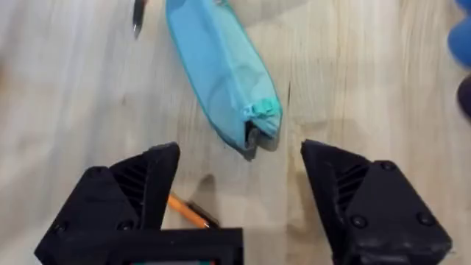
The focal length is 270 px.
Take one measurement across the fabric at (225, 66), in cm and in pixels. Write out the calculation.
Physical size ≈ 8.3 cm
Edges: (190, 82), (257, 53)
Apparent size = √((257 − 190)² + (82 − 53)²) = 73 px
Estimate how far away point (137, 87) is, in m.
0.351
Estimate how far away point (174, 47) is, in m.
0.359
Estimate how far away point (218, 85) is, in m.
0.267
